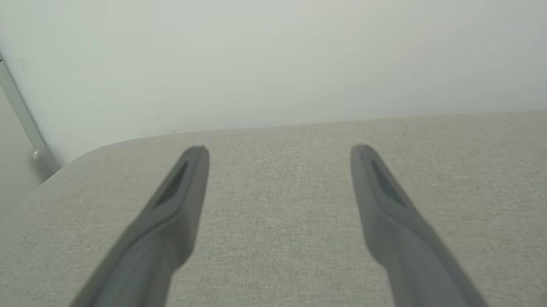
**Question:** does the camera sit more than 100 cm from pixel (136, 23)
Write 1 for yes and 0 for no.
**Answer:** 0

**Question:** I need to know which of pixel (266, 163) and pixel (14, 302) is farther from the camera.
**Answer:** Pixel (266, 163).

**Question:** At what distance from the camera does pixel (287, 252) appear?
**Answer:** 27.7 cm.

